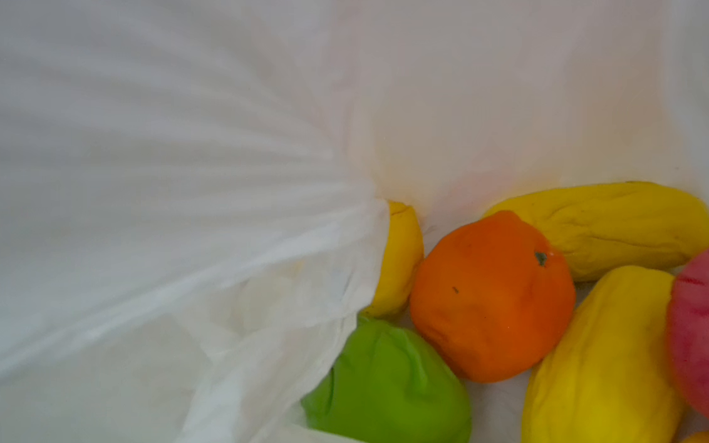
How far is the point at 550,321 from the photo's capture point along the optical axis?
0.617ft

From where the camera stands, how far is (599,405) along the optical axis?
15.5cm

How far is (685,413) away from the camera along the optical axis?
0.500 feet

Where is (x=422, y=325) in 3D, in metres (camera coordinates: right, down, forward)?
(0.036, 0.052, 0.218)

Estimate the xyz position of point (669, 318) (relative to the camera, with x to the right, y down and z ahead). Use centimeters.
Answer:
(11.5, 3.3, 14.9)

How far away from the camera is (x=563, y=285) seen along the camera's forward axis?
0.197 meters

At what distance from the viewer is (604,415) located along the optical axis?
15.3 centimetres

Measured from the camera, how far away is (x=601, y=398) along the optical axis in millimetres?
156

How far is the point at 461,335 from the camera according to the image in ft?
0.656

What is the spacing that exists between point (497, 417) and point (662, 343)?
0.261 ft

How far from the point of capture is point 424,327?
0.711 ft

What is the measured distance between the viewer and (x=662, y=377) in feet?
0.506

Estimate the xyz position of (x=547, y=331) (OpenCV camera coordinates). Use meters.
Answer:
(0.088, 0.047, 0.187)
